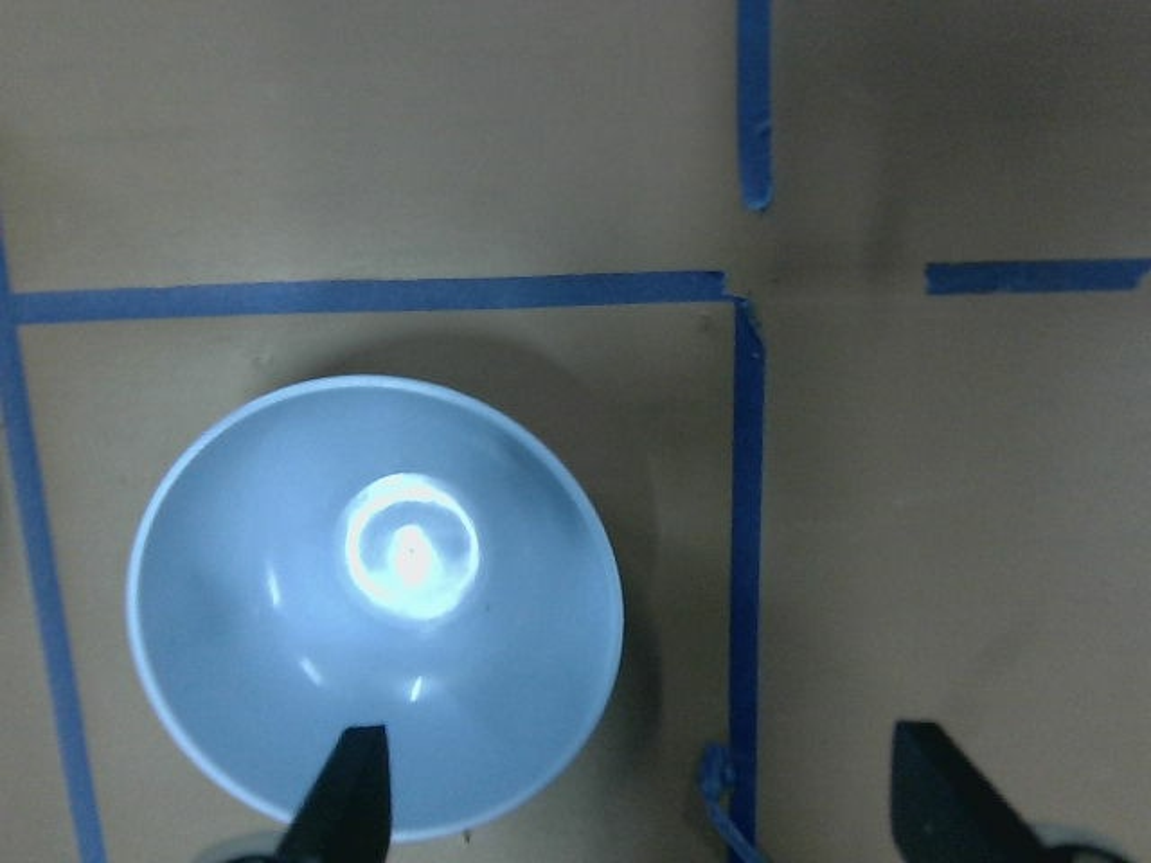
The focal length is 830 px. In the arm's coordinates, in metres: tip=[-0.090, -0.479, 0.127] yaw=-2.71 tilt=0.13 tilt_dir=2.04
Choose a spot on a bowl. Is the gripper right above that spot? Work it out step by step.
Bowl: pixel (365, 552)
Spot straight below the gripper: (615, 520)
Error right in the image ~ -0.082 m
Error up in the image ~ -0.009 m
Image right, in the arm's axes = (cos(yaw), sin(yaw)) = (cos(-2.71), sin(-2.71)) = (-0.908, -0.418)
Image up, in the arm's axes = (-sin(yaw), cos(yaw)) = (0.418, -0.908)
Move = error right * image right + error up * image up = -0.082 * (-0.908, -0.418) + (-0.009) * (0.418, -0.908) = (0.071, 0.042) m
Goal = tip + move = (-0.090, -0.479) + (0.071, 0.042) = (-0.019, -0.437) m
Length of the move = sqrt(0.071**2 + 0.042**2) = 0.082 m
Lined up (within 0.02 m)? 0.082 >= 0.02, so no
